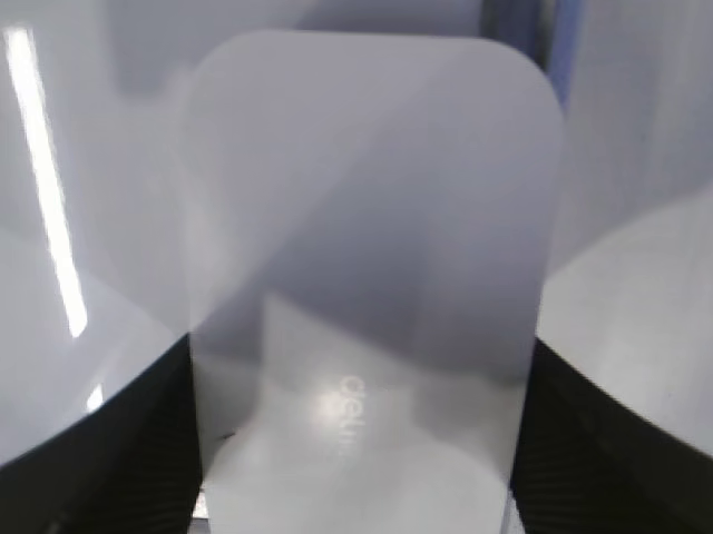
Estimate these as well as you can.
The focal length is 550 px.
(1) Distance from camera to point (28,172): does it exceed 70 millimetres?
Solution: Yes.
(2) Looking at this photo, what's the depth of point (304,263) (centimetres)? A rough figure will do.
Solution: Roughly 9 centimetres.
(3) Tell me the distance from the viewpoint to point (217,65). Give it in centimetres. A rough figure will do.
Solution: Roughly 8 centimetres.
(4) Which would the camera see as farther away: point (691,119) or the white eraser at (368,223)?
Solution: Point (691,119).
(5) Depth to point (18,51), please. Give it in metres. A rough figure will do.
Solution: Roughly 0.12 metres.
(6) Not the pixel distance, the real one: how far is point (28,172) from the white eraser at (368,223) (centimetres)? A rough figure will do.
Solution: Roughly 10 centimetres.
